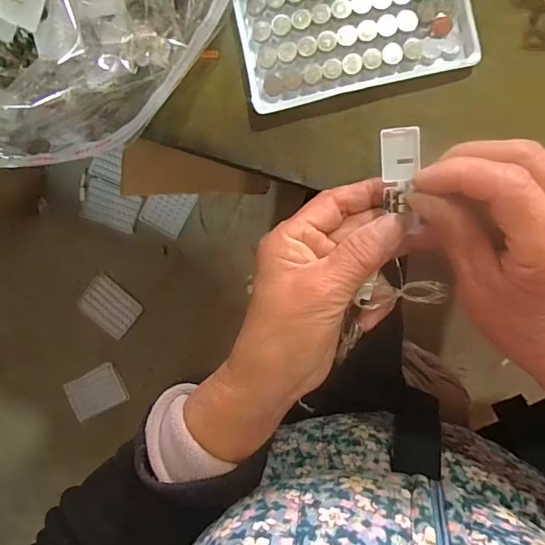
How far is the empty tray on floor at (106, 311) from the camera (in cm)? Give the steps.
Endpoints: (86, 287), (132, 325)
Physical size ≈ 13.5 cm
Size in the image = √((132 - 86)² + (325 - 287)²) = 60 px
Focal length ≈ 480 px
Depth = focal length × physical size / size in the image = 480 × 13.5 / 60 = 108.0 cm
